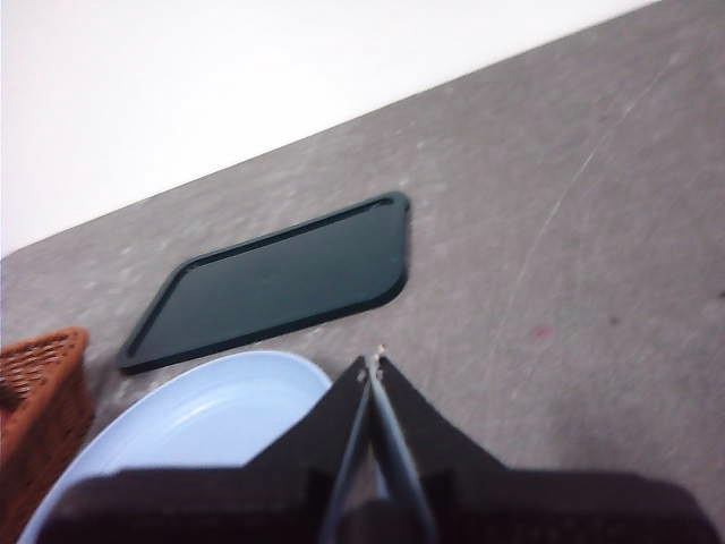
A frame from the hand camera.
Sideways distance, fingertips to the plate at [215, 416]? 10.5 cm left
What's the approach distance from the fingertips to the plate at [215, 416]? 18.2 cm
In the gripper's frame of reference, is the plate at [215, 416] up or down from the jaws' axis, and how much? 14.4 cm down
